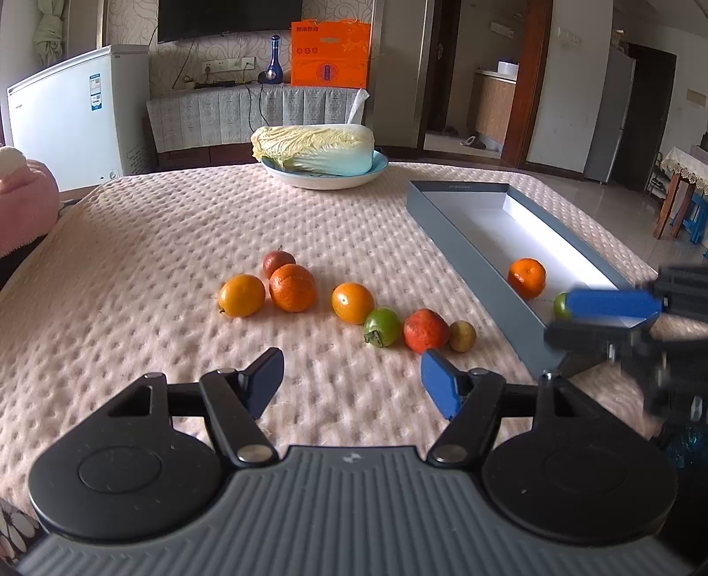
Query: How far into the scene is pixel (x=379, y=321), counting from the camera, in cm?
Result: 23.4 cm
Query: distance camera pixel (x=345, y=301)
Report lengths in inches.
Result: 9.8 in
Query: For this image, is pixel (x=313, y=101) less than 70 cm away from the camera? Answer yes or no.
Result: No
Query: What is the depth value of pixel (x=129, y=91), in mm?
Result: 1274 mm
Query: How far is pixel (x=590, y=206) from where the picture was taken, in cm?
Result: 207.6 cm
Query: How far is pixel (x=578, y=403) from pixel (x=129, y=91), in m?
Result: 2.047 m
